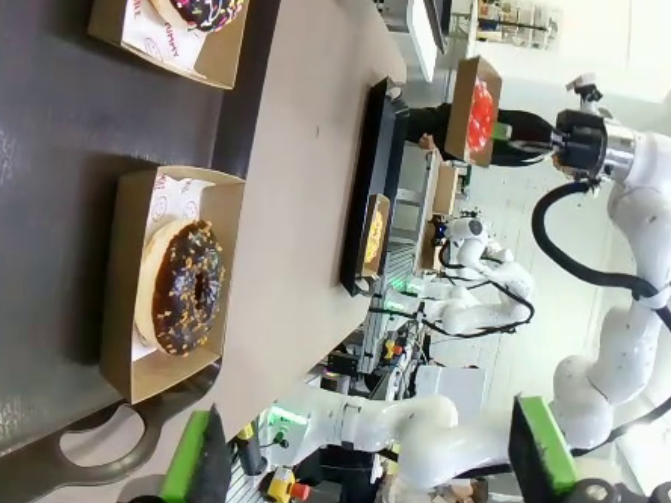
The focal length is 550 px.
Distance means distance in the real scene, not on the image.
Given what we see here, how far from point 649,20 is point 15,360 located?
513.2 centimetres

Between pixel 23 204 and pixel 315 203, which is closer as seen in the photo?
pixel 23 204

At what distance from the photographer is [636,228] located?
0.75 metres

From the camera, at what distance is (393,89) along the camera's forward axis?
100.7cm

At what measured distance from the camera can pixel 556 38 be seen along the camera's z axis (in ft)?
13.96

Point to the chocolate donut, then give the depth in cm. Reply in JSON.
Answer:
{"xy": [189, 287], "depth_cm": 36.5}

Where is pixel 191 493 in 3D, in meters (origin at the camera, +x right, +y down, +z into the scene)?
(-0.030, 0.048, 0.101)

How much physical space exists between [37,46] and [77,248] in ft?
0.39

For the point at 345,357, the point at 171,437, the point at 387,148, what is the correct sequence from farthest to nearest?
the point at 345,357
the point at 387,148
the point at 171,437

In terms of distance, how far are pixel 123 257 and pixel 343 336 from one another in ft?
2.63

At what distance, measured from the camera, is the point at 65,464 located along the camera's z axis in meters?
0.28

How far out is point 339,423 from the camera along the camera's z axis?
1117mm

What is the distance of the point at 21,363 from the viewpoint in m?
0.26

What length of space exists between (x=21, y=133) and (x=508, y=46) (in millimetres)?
4788

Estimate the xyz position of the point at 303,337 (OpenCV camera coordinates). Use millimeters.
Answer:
(-49, 127, 803)

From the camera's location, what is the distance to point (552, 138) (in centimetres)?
77.4

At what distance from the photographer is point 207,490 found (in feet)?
0.36

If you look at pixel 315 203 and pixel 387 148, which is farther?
pixel 387 148
